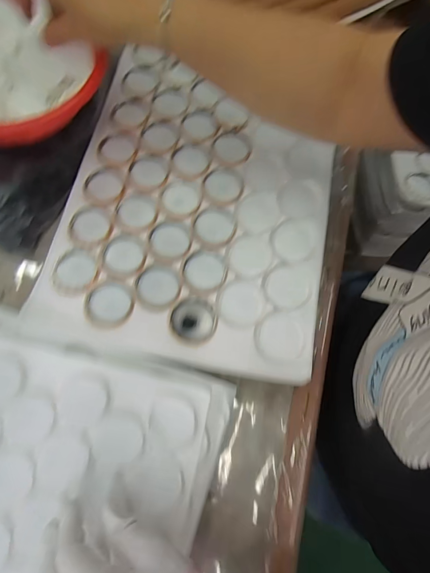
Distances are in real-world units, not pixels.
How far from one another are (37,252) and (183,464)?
30.1 centimetres

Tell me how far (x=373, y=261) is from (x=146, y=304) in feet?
1.64

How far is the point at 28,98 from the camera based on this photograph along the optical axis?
34.6cm

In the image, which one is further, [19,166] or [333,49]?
[19,166]

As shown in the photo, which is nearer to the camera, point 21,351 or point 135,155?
point 21,351

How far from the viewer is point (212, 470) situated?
1.066 feet

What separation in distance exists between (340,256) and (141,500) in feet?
1.11

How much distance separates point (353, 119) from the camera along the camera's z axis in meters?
0.28

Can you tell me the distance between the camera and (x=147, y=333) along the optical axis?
1.122ft

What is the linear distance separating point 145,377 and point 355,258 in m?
0.50

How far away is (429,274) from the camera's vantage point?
0.781 feet

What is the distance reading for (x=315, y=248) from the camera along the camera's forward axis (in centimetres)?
36.9

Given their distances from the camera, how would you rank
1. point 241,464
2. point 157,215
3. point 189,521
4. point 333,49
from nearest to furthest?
point 333,49, point 189,521, point 241,464, point 157,215

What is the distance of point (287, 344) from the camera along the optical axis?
342 millimetres

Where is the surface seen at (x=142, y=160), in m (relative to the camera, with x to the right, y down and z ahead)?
(-0.092, -0.159, 0.409)

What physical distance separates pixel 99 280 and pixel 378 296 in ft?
0.97

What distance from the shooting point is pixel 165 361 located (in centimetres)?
34.2

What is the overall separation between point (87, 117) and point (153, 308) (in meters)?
0.25

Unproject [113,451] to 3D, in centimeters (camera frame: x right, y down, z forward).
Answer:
(-10.0, 16.3, 32.0)

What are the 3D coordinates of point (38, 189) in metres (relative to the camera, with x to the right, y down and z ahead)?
(-0.213, -0.118, 0.391)

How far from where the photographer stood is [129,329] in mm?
343

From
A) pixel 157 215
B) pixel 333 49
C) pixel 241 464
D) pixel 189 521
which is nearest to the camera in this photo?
pixel 333 49

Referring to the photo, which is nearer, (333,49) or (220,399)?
(333,49)
